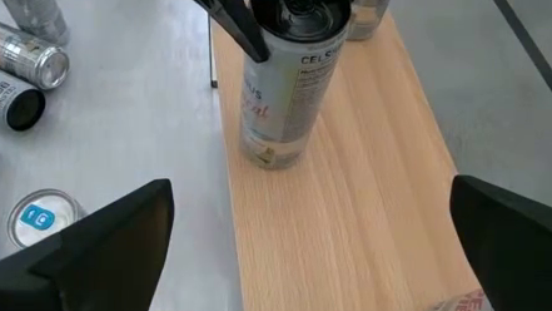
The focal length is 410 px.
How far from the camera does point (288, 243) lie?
0.312m

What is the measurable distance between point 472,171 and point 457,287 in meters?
1.268

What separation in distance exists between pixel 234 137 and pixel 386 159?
13.3 centimetres

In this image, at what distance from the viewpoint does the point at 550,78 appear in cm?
170.7

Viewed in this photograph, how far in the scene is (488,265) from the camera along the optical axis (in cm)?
9.3

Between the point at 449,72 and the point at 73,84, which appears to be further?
the point at 449,72

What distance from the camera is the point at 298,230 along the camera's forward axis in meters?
0.318

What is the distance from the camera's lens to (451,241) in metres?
0.326

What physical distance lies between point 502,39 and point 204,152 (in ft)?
5.815

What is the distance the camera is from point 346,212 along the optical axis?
1.078ft

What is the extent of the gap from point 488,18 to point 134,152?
1.898m

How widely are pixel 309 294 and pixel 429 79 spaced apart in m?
1.512

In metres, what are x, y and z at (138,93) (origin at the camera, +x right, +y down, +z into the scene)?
(-0.182, -0.082, 0.531)

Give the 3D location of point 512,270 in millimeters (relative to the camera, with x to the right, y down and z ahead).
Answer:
(49, 24, 85)

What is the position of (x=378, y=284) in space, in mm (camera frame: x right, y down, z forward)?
(76, 94, 305)

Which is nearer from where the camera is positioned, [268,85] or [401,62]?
[268,85]

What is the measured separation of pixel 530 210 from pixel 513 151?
1652 mm

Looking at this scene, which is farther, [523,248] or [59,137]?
[59,137]

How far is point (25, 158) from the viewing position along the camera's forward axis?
0.472 m

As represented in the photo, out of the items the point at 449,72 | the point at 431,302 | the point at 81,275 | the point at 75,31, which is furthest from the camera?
the point at 449,72

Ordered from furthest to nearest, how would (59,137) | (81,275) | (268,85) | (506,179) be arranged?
(506,179) → (59,137) → (268,85) → (81,275)

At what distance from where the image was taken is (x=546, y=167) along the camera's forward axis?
4.913ft

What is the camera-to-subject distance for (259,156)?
32.2 cm
